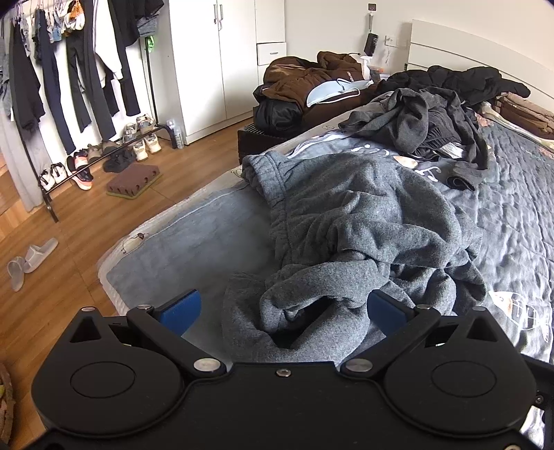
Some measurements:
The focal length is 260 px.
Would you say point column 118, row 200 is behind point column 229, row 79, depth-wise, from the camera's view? no
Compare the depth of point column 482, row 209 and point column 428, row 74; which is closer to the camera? point column 482, row 209
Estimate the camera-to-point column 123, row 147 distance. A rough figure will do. 1.4 meters
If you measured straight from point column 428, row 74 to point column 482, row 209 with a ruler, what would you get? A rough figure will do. 1.2 meters
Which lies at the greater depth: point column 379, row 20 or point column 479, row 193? point column 379, row 20
